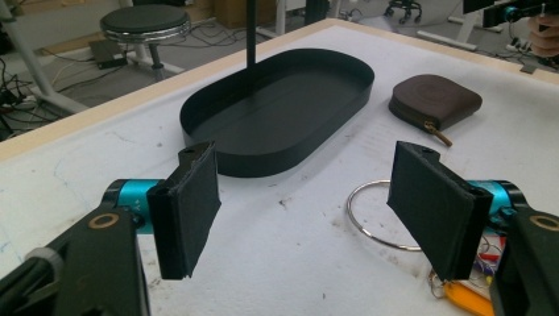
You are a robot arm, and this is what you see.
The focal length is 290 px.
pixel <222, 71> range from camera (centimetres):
48.0
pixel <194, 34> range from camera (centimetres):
237.3
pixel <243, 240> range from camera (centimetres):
23.0
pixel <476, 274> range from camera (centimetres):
21.3
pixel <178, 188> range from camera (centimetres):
7.4
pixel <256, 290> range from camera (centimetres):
20.0
